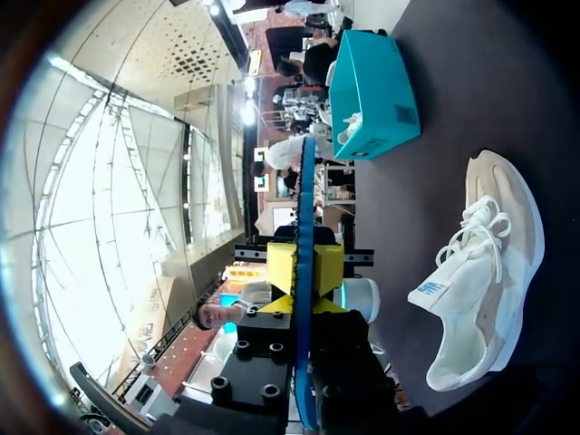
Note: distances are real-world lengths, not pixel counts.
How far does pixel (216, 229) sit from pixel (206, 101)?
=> Pixel (216, 229) lies at a distance from pixel (206, 101) of about 445 cm.
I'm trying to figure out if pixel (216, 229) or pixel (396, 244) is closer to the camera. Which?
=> When pixel (216, 229) and pixel (396, 244) are compared by distance to the camera, the closer is pixel (396, 244).
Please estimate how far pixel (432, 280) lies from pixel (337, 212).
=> The actual distance between pixel (432, 280) and pixel (337, 212) is close to 273 cm.
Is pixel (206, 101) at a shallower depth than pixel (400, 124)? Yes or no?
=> No
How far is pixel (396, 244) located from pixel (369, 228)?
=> Pixel (369, 228) lies at a distance from pixel (396, 244) of about 24 cm.
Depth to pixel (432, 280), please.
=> The image puts pixel (432, 280) at a depth of 13 cm.
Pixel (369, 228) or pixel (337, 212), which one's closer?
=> Depth-wise, of pixel (337, 212) and pixel (369, 228), the nearer is pixel (369, 228).
